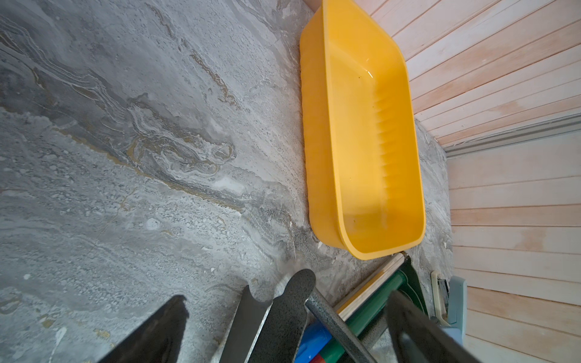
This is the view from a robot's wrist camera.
does the camera sit more than 20 centimeters from the surface at (293,148) -> yes
Looking at this photo, what's the depth of the surface at (373,71)? In centimetres, please. Reply in plain English. -> Roughly 41.2 centimeters.
the depth at the surface at (434,268)? In centimetres, please. Reply in plain English. -> 54.4 centimeters from the camera.
